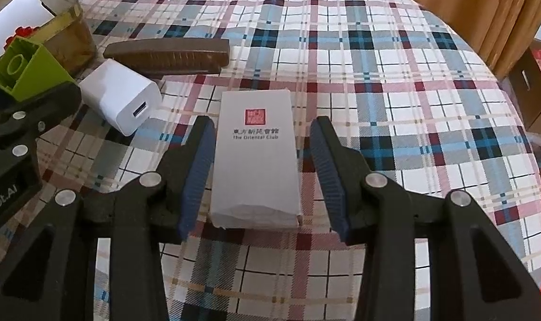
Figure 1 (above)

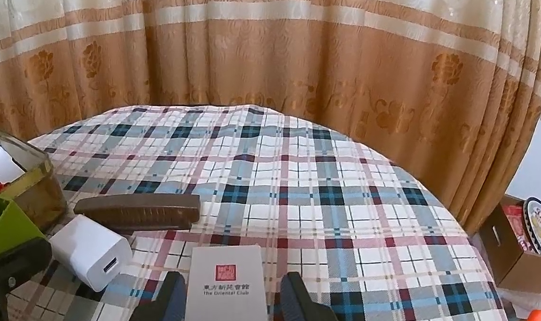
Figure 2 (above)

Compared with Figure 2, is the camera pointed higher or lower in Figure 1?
lower

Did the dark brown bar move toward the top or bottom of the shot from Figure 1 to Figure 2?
bottom

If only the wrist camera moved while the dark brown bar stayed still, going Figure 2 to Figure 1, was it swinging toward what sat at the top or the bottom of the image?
the bottom

